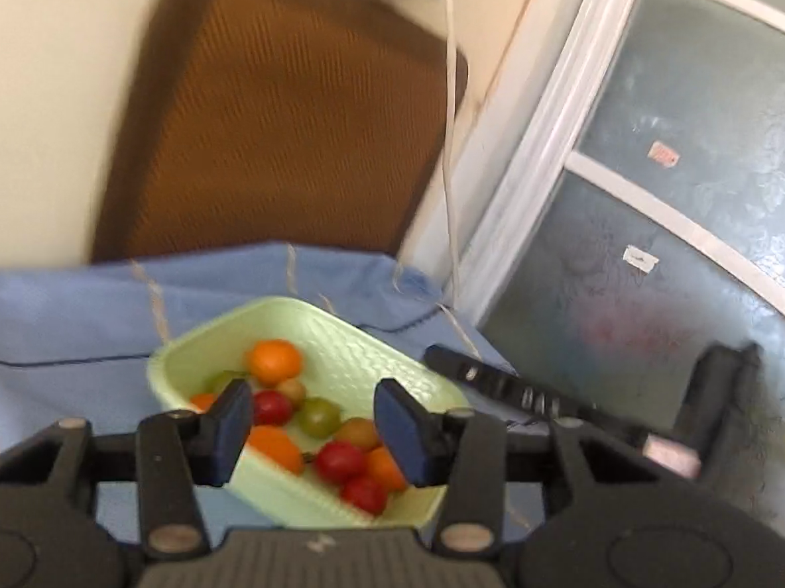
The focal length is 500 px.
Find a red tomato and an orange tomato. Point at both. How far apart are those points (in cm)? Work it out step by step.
Red tomato: pixel (339, 461), depth ≈ 27.9 cm
Orange tomato: pixel (269, 440), depth ≈ 26.3 cm
Offset in the image plane ≈ 4.4 cm
Depth offset = 27.9 − 26.3 = 1.6 cm
Total distance = √(offset in the image plane² + depth offset²) = √(4.4² + 1.6²) = 4.7 cm
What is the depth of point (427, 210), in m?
0.641
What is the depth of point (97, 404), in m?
0.279
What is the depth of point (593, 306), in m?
0.518
